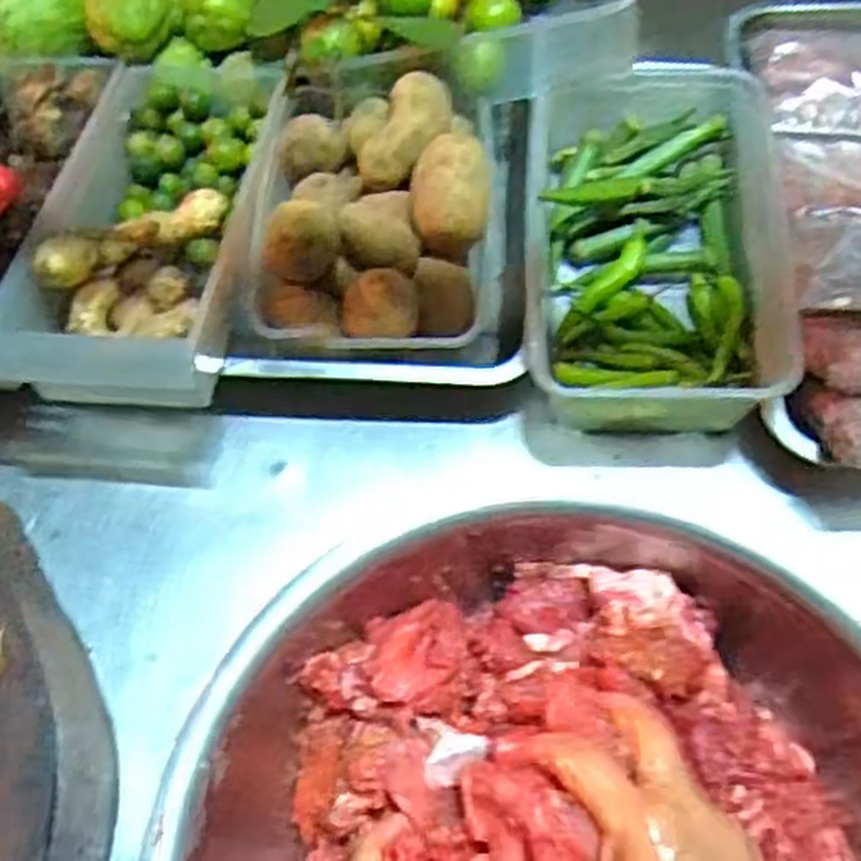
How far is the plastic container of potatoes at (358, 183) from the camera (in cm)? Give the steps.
Edges: (377, 55), (375, 348)
Actual size ~ 20.5 cm
Apparent size = sqrt((377 - 375)**2 + (348 - 55)**2) = 293 px
Focal length ~ 910 px
Distance = focal length * actual size / apparent size = 910 * 20.5 / 293 = 63.7 cm
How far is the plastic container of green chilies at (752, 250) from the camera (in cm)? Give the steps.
Edges: (663, 60), (663, 431)
Actual size ~ 25.6 cm
Apparent size = 431 - 60 = 371 px
Distance = focal length * actual size / apparent size = 910 * 25.6 / 371 = 62.8 cm
